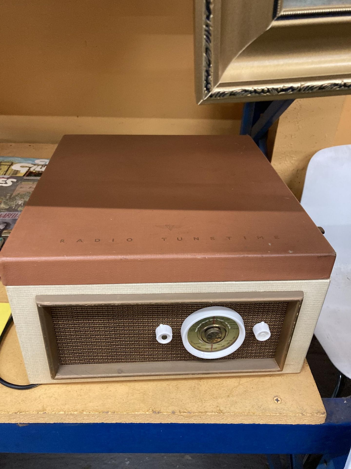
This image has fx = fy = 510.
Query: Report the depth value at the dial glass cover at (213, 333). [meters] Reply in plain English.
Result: The dial glass cover at (213, 333) lies at roughly 0.624 m from the camera.
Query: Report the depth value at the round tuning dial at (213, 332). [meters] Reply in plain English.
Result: The round tuning dial at (213, 332) lies at roughly 0.622 m from the camera.
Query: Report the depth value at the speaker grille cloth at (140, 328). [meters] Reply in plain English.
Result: The speaker grille cloth at (140, 328) lies at roughly 0.625 m from the camera.
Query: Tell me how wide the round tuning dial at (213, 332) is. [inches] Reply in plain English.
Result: The span of the round tuning dial at (213, 332) from edge to edge is 3.1 in.
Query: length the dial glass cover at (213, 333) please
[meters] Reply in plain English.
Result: The object referred to as the dial glass cover at (213, 333) is roughly 0.064 m long.
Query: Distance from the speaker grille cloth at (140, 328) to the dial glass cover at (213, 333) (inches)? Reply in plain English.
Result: The distance separating the dial glass cover at (213, 333) and the speaker grille cloth at (140, 328) is roughly 3.5 in.
